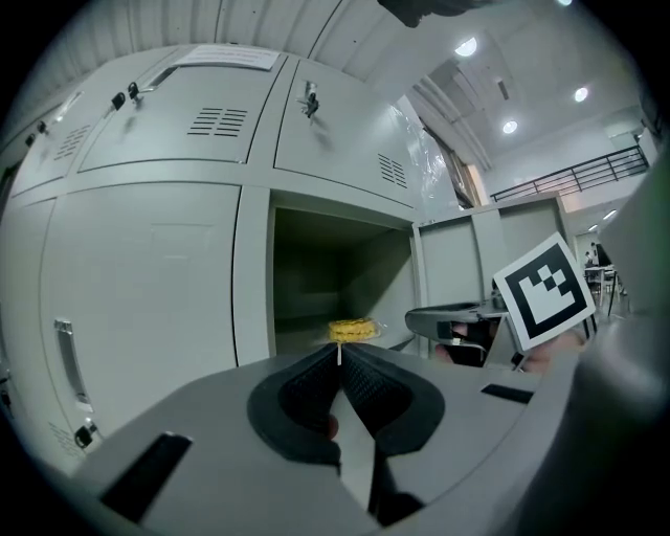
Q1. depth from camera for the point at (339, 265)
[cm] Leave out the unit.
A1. 60.0

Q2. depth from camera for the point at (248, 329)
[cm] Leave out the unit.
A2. 12.3

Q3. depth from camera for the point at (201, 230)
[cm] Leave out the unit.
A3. 11.3

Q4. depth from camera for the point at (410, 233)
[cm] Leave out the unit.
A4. 27.1

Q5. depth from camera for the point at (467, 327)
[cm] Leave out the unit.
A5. 12.3

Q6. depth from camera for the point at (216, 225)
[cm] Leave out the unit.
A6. 12.0

